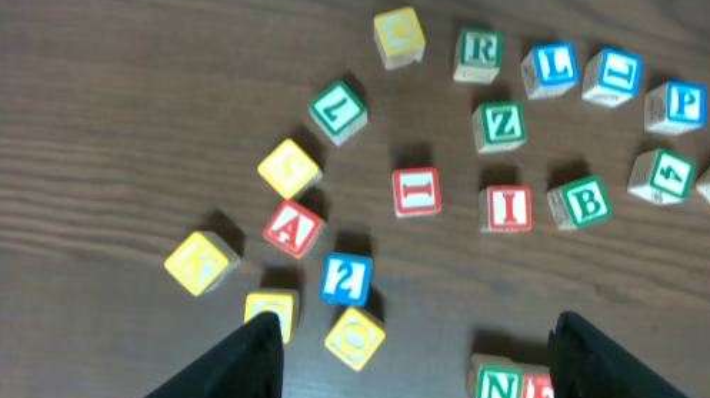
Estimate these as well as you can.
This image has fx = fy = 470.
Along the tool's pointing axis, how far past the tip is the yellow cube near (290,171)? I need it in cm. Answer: 20.9
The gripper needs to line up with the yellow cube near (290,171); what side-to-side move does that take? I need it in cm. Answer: 8.2 left
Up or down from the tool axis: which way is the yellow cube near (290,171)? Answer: down
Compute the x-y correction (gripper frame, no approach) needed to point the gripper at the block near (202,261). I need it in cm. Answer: 13.5 left; 10.9 down
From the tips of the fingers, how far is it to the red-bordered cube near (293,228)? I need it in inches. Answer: 8.8
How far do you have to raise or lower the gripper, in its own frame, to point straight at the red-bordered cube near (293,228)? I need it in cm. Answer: 9.4 down
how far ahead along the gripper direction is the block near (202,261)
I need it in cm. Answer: 17.1
